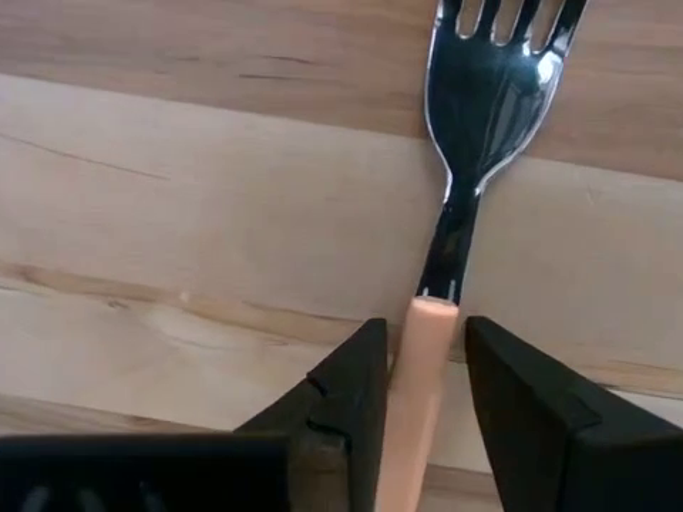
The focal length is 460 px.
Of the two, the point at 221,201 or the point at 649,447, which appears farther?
the point at 221,201

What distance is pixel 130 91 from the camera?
4.05 inches

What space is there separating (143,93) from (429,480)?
0.126 metres

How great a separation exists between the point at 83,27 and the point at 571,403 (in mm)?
114

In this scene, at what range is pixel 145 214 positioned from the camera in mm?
115

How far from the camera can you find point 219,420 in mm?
139

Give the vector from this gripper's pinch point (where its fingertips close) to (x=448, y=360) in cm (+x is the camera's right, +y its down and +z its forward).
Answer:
(0.6, 0.8, 0.9)

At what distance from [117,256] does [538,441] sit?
105 mm

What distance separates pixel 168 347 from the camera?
0.131m

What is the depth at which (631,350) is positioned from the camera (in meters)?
0.109

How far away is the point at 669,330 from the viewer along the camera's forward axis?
4.13 inches

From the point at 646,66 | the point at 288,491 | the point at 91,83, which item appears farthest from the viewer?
the point at 91,83

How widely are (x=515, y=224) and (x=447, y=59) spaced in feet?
0.126

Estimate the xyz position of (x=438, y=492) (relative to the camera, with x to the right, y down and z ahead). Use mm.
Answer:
(30, 72, 136)

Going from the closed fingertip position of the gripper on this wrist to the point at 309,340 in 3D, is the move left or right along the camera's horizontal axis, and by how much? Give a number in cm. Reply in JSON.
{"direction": "left", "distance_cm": 3.0}

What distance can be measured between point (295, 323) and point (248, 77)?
60mm

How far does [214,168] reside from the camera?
0.351ft

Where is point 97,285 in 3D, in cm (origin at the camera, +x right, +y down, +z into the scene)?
(-6.2, 0.8, 12.6)

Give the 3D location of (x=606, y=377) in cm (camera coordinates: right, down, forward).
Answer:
(6.9, 3.2, 11.3)

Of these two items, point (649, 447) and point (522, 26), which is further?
point (522, 26)

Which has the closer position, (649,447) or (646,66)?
(649,447)

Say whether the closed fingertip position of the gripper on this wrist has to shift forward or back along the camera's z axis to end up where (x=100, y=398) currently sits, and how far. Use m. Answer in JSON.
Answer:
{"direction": "forward", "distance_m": 0.035}

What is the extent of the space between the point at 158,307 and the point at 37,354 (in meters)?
0.043

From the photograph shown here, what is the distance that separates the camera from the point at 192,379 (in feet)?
0.439

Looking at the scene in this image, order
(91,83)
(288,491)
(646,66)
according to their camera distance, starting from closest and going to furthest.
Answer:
(288,491) < (646,66) < (91,83)

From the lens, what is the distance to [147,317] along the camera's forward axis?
0.127m

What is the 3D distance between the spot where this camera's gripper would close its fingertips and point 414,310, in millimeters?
8
